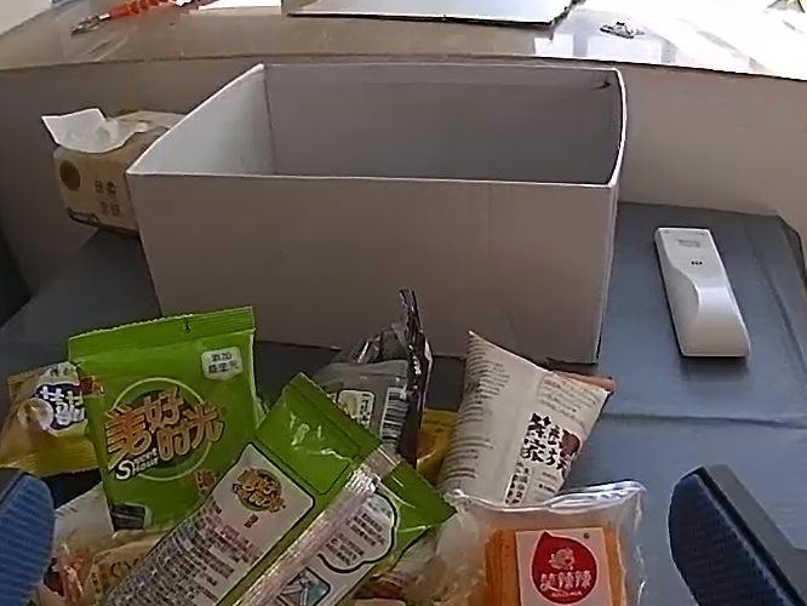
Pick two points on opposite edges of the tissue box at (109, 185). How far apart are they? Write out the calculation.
Physical size ≈ 9.3 cm
Opposite edges: (107, 225), (113, 118)
Size in the image = √((113 - 107)² + (225 - 118)²) = 107 px
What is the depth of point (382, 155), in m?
0.605
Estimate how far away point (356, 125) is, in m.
0.598
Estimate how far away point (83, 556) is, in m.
0.272
